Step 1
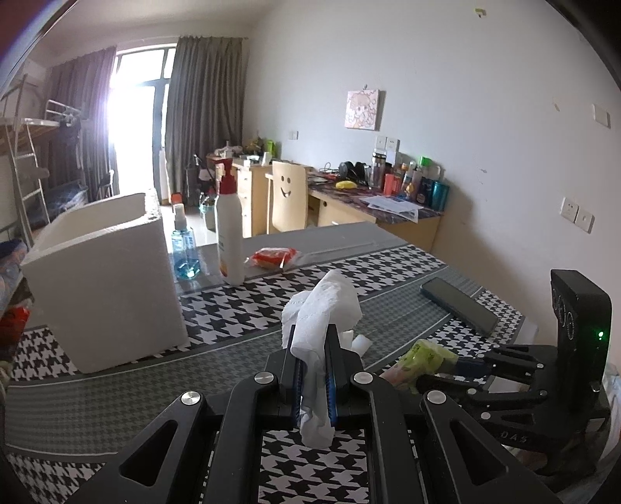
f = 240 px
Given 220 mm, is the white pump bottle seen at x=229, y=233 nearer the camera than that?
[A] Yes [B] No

[B] No

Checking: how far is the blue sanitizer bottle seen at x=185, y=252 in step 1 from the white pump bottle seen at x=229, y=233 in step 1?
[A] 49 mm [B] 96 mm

[B] 96 mm

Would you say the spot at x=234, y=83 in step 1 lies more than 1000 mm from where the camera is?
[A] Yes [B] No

[A] Yes

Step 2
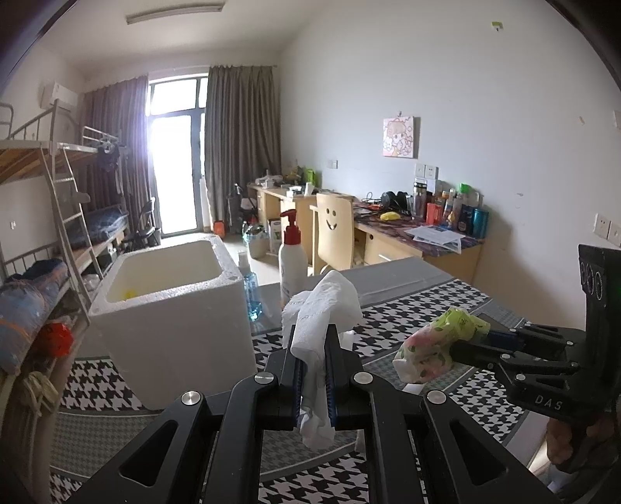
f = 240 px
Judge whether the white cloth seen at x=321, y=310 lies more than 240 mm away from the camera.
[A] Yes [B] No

[B] No

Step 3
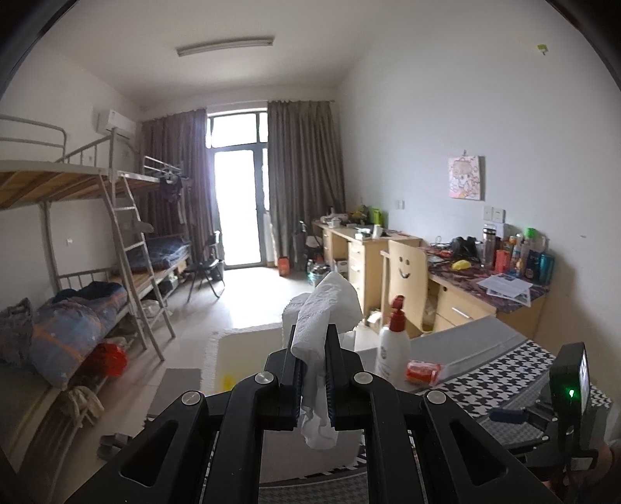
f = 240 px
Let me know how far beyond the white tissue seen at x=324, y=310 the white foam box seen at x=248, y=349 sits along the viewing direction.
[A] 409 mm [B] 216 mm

[B] 216 mm

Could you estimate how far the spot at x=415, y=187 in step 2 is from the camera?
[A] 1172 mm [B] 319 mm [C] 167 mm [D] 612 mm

[A] 1172 mm

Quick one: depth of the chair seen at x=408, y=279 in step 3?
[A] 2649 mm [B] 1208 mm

[B] 1208 mm

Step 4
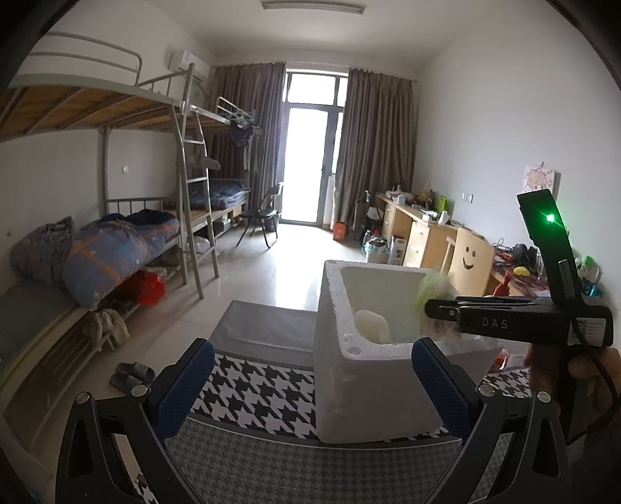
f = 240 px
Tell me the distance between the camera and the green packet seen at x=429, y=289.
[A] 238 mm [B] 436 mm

[A] 238 mm

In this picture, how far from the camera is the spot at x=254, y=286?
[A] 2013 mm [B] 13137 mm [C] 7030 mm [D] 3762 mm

[A] 2013 mm

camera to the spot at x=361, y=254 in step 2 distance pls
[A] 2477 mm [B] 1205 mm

[B] 1205 mm

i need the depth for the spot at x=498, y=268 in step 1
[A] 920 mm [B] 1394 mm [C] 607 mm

[A] 920 mm

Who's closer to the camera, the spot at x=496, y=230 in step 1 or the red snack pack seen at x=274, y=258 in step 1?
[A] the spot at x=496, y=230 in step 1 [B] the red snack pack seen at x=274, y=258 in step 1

[B] the red snack pack seen at x=274, y=258 in step 1

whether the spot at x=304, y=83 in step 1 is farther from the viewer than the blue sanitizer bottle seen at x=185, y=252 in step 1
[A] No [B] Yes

[B] Yes

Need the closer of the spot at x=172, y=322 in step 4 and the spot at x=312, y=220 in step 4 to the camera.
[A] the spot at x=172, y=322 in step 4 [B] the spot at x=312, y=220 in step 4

[A] the spot at x=172, y=322 in step 4

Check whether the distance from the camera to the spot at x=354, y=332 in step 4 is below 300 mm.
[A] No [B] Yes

[B] Yes

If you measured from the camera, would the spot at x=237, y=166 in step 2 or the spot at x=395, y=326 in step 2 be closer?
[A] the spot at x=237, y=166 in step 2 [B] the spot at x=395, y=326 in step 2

[B] the spot at x=395, y=326 in step 2

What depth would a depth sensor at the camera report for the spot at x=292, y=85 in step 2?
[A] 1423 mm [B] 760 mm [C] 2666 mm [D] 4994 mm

[C] 2666 mm

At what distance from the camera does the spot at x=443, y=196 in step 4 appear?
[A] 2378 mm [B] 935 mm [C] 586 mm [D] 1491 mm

[A] 2378 mm

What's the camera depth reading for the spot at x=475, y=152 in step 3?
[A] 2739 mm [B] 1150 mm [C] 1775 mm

[B] 1150 mm

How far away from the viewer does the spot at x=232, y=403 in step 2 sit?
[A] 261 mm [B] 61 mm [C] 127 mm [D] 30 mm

[B] 61 mm

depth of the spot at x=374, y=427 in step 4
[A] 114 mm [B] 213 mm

[B] 213 mm

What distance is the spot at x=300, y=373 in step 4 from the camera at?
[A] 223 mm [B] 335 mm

[B] 335 mm

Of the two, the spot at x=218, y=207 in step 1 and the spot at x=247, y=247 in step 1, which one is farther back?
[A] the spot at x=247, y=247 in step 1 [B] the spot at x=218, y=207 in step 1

[A] the spot at x=247, y=247 in step 1

